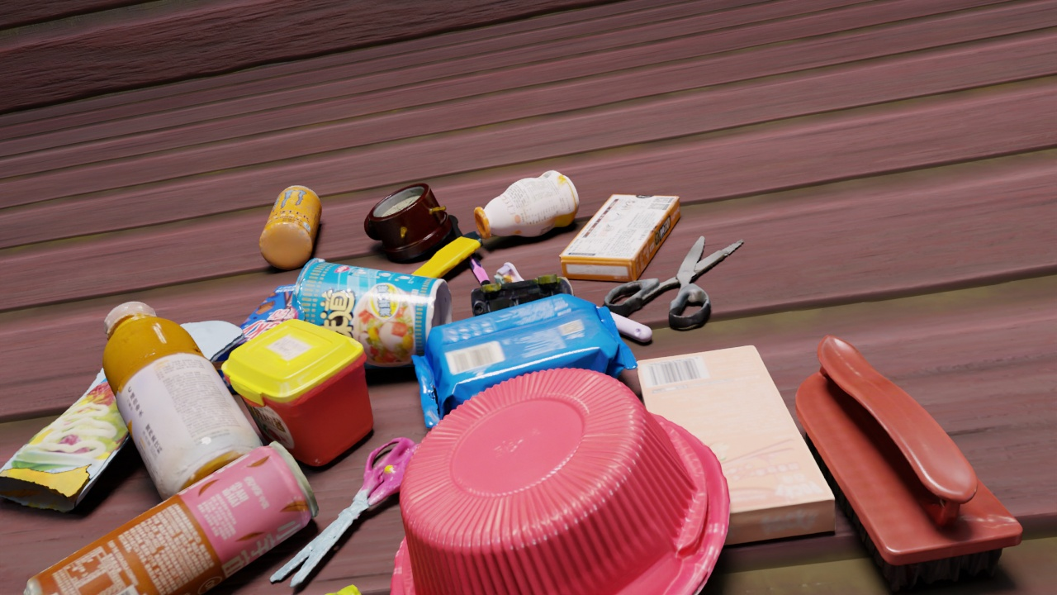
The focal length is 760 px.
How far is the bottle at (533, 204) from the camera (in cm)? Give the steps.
Edge pixels: (475, 224), (578, 193)
Real span: about 11.5 cm
Apparent span = sqrt((578 - 475)^2 + (224 - 193)^2) = 108 px
Depth = focal length * real span / apparent span = 760 * 11.5 / 108 = 80.9 cm
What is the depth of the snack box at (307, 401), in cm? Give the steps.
Edge pixels: (272, 327), (349, 448)
Real span: about 10.3 cm
Apparent span = sqrt((349 - 272)^2 + (448 - 327)^2) = 143 px
Depth = focal length * real span / apparent span = 760 * 10.3 / 143 = 54.7 cm
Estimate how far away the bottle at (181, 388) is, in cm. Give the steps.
Edge pixels: (118, 305), (212, 472)
Real span: about 13.6 cm
Apparent span = sqrt((212 - 118)^2 + (472 - 305)^2) = 192 px
Depth = focal length * real span / apparent span = 760 * 13.6 / 192 = 53.8 cm
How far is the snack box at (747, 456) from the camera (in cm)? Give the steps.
Edge pixels: (687, 353), (785, 538)
Real span: about 12.8 cm
Apparent span = sqrt((785 - 687)^2 + (538 - 353)^2) = 209 px
Depth = focal length * real span / apparent span = 760 * 12.8 / 209 = 46.5 cm
